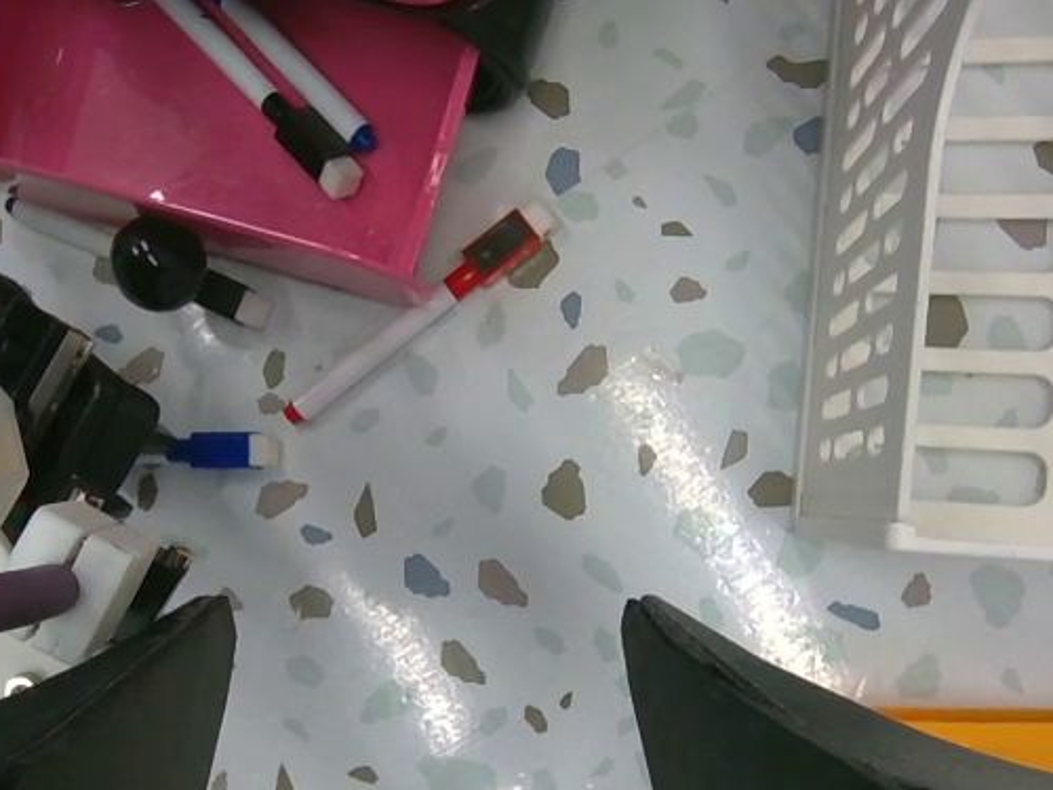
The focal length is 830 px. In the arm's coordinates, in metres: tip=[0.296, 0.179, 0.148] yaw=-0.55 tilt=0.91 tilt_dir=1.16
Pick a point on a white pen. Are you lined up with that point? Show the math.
White pen: pixel (312, 83)
Spot straight below the gripper: (498, 577)
Gap right in the picture ≈ -0.057 m
Gap up in the picture ≈ 0.161 m
Picture right, in the arm's axes = (cos(yaw), sin(yaw)) = (cos(-0.55), sin(-0.55)) = (0.853, -0.523)
Picture up, in the arm's axes = (-sin(yaw), cos(yaw)) = (0.523, 0.853)
Move = gap right × picture right + gap up × picture up = -0.057 × (0.853, -0.523) + 0.161 × (0.523, 0.853) = (0.036, 0.167) m
New position = tip + move = (0.296, 0.179) + (0.036, 0.167) = (0.332, 0.346) m
Distance to move = √(0.036² + 0.167²) = 0.171 m
Lined up (within 0.02 m)? 0.171 ≥ 0.02, so no
